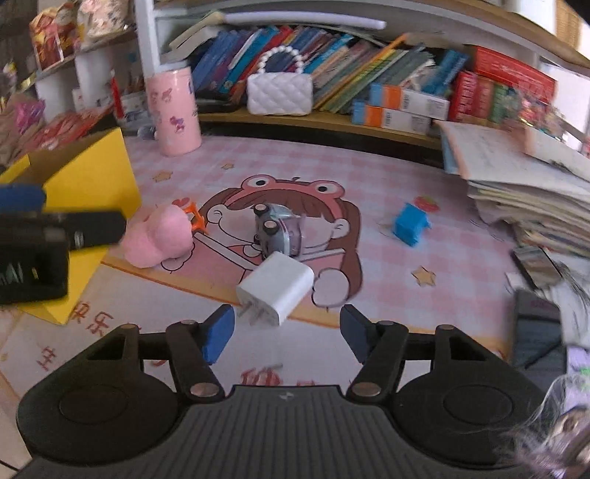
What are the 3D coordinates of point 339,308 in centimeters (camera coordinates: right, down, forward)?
(4.8, 5.5, 23.0)

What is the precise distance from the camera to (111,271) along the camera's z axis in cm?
26.3

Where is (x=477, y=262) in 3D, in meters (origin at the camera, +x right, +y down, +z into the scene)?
(0.223, 0.021, 0.261)

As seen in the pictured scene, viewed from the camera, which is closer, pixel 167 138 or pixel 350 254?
pixel 350 254

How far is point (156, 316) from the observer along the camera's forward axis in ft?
0.73

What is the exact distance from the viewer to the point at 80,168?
0.23 meters

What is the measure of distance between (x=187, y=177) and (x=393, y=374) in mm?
418

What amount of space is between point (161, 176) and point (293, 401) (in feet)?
1.47

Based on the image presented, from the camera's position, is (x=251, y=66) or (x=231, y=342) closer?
(x=231, y=342)

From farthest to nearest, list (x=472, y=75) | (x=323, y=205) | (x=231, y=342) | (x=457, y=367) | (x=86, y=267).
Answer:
(x=472, y=75) → (x=323, y=205) → (x=86, y=267) → (x=231, y=342) → (x=457, y=367)

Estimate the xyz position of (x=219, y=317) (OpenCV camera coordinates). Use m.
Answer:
(-0.028, 0.031, 0.113)

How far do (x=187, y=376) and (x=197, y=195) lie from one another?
34.2 centimetres

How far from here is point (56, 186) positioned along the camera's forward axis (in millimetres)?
194

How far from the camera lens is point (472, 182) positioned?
274 mm

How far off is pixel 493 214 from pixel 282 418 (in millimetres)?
380

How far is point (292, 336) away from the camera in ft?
0.69

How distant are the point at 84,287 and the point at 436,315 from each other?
14.20 inches

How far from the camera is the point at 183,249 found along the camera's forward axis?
0.861 feet

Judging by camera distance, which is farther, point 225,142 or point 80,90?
point 80,90

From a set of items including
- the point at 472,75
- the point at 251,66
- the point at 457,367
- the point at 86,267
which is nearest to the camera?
the point at 457,367

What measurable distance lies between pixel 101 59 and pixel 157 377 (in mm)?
1052

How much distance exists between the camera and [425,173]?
414 millimetres

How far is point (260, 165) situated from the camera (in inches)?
16.96
